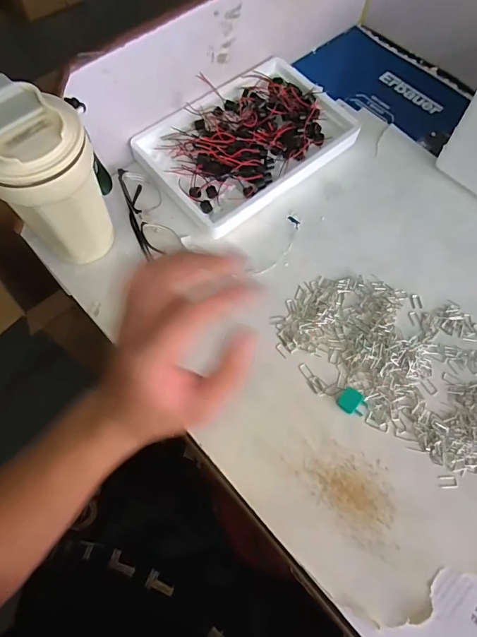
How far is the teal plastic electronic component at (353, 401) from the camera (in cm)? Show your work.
Opposite edges: (339, 393), (366, 407)
Physical size ≈ 2.8 cm
Size in pixels = √((366 − 339)² + (407 − 393)²) = 30 px
Focal length ≈ 400 px
Depth = focal length × physical size ÷ size in pixels = 400 × 2.8 ÷ 30 = 37.3 cm
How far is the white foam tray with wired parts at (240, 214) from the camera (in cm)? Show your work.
Opposite edges: (173, 200), (325, 93)
Physical size ≈ 22.3 cm
Size in pixels = √((325 − 173)² + (200 − 93)²) = 186 px
Depth = focal length × physical size ÷ size in pixels = 400 × 22.3 ÷ 186 = 48.0 cm
